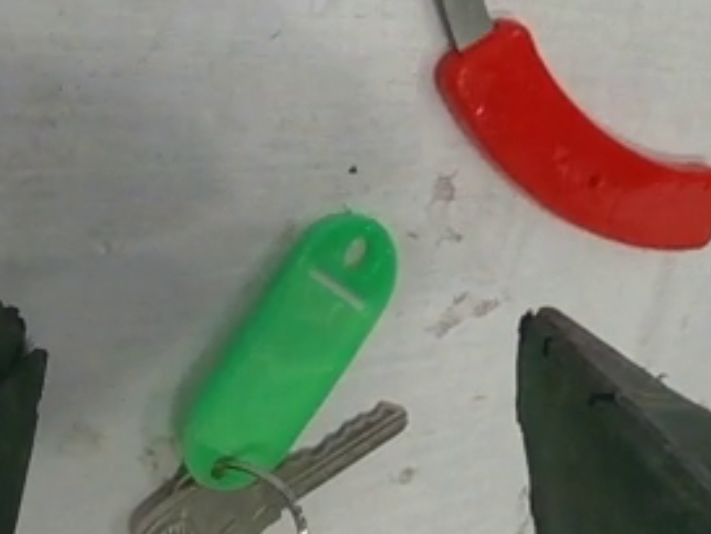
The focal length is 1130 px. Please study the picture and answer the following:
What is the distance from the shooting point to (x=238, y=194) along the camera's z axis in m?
0.164

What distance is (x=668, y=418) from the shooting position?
0.337ft

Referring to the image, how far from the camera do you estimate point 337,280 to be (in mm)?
178

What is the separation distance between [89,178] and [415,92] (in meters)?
0.054

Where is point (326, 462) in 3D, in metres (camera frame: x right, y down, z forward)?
(-0.005, 0.033, 0.197)

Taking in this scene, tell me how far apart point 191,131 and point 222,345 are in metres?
0.036

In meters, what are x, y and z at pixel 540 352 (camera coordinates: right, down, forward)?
(0.021, 0.010, 0.133)

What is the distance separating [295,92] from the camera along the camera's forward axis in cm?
16.3

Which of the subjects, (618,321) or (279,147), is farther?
(618,321)

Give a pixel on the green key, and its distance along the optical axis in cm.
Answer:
(287, 342), 17.5 cm

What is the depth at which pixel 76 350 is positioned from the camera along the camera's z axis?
15.9cm

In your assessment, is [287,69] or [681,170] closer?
[287,69]

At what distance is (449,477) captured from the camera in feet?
0.721

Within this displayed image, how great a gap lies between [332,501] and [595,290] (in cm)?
6.6

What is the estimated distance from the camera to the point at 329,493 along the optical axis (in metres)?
0.202

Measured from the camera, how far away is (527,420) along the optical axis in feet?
0.467

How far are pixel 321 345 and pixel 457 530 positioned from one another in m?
0.068
